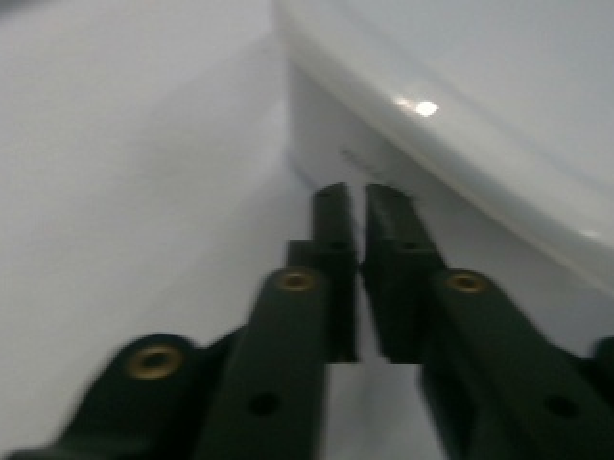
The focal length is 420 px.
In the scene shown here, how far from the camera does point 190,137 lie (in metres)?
0.15

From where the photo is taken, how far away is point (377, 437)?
0.11 metres

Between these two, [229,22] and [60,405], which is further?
[229,22]

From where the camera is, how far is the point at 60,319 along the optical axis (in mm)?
123

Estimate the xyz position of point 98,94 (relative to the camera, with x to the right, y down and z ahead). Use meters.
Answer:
(-0.078, -0.051, 0.160)

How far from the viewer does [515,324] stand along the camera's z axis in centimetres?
6.5

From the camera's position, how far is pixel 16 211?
0.14 m

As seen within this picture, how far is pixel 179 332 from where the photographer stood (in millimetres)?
123

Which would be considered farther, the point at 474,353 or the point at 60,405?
the point at 60,405

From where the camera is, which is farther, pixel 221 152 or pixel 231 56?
pixel 231 56

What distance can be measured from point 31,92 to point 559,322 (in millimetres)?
197

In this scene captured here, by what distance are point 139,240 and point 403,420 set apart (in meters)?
0.10

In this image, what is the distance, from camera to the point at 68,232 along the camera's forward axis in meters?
0.14

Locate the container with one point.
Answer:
[515,94]

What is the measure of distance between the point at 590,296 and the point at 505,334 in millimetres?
83

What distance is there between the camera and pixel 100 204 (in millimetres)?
140

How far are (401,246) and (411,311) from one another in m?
0.01

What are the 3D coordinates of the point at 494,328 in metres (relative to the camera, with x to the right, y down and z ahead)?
(0.030, 0.016, 0.064)
